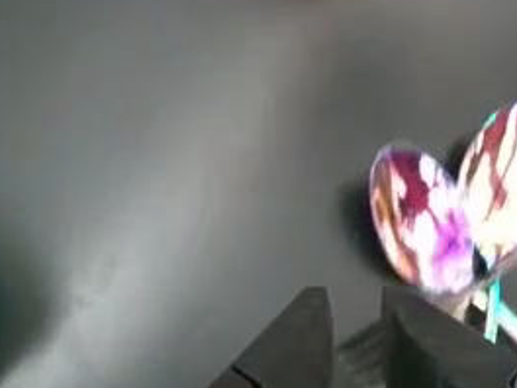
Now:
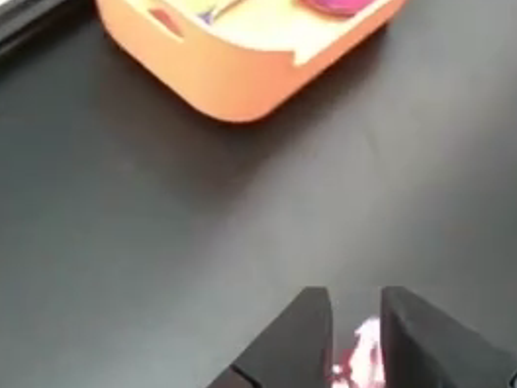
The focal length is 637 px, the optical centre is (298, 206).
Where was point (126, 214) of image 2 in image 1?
[225, 1]
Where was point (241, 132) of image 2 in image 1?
out of view
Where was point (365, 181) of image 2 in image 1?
out of view
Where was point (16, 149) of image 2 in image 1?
out of view
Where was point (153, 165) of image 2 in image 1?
out of view
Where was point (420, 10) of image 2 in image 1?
out of view
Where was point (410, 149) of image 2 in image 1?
out of view
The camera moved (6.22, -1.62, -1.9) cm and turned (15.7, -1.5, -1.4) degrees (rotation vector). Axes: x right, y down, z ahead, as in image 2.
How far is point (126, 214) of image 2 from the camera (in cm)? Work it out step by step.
Same point in image 1: (225, 1)
Lens distortion: small
Without the rotation = (225, 1) rotated by (-15.7, 1.5, 1.4) degrees = (248, 181)
Disparity in x = 248 - 126 = 122 px
Pixels from centre = 248 - 298 = -50 px
Depth = (focal length * move right - pixels from centre * move ahead) / disparity = (637 * 6.22 - (-50) * (-1.9)) / 122 = (3962.14 - 95) / 122 = 3867.14 / 122 = 31.7 cm
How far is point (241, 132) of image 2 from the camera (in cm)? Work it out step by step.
Same point in image 1: out of view, so can't triangulate
Estimated depth ~ 35.6 cm
